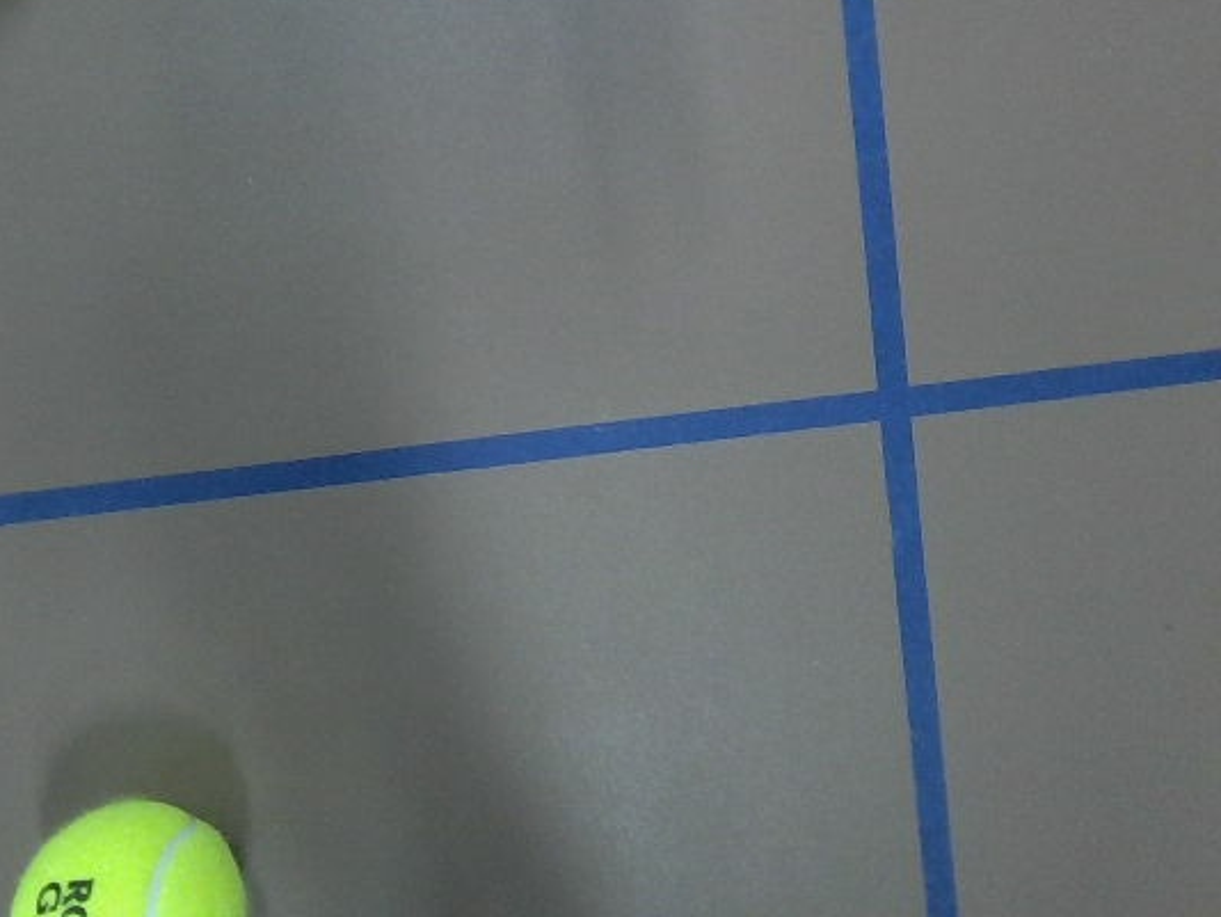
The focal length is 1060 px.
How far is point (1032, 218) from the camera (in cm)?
34.2
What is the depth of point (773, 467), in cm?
34.6
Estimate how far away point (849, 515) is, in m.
0.346
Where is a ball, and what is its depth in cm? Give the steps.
Location: (136, 858)
Endpoints: (35, 858), (232, 858)
Size in the image = 232 - 35 = 197 px
Real size ~ 5.6 cm
Depth = focal length * real size / size in the image = 1060 * 5.6 / 197 = 30.1 cm
